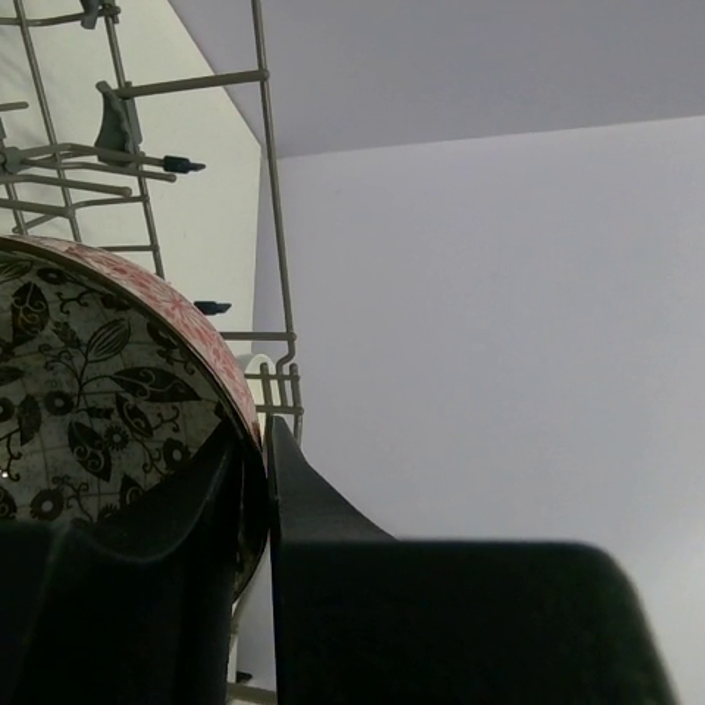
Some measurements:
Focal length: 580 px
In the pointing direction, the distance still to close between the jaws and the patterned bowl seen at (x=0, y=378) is 23 millimeters.
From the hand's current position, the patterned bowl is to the left.
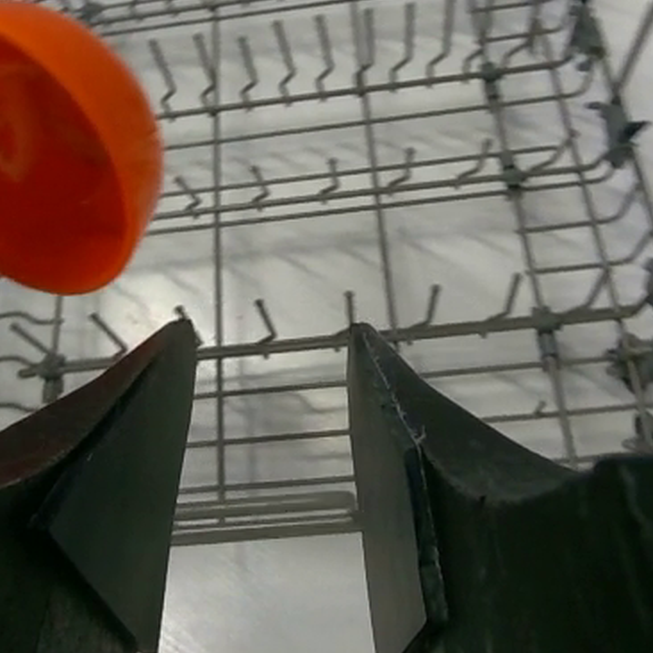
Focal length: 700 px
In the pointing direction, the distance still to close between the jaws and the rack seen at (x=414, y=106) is 329 millimeters.
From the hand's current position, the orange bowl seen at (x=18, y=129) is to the left.
